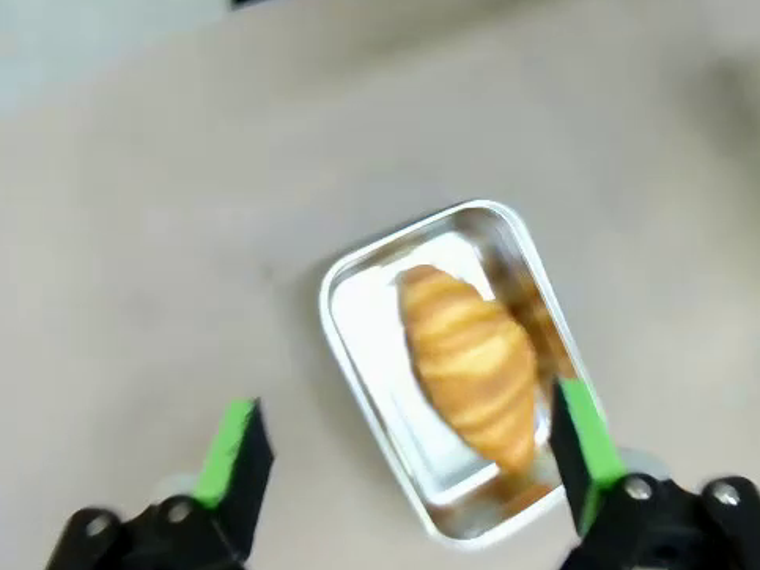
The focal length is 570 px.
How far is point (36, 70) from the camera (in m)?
1.12
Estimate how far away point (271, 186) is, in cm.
35.5
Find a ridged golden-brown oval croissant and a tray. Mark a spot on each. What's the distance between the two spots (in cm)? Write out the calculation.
Ridged golden-brown oval croissant: pixel (474, 355), depth ≈ 32.7 cm
Tray: pixel (469, 504), depth ≈ 35.2 cm
Difference in the image plane ≈ 10.9 cm
Depth difference = 35.2 - 32.7 = 2.5 cm
Total distance = sqrt(difference in the image plane^2 + depth difference^2) = sqrt(10.9^2 + 2.5^2) = 11.2 cm
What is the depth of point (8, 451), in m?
0.29
